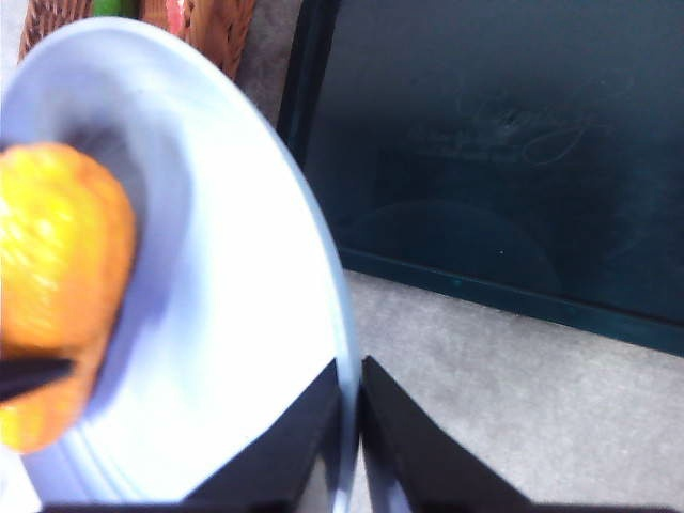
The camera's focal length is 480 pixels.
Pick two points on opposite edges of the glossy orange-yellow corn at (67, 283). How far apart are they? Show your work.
Actual size ~ 10.4 cm
Edge pixels: (67, 145), (67, 428)
Size in the image = 428 - 145 = 283 px
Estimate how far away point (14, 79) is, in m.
0.158
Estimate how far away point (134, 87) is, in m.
0.148
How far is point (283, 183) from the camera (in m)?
0.106
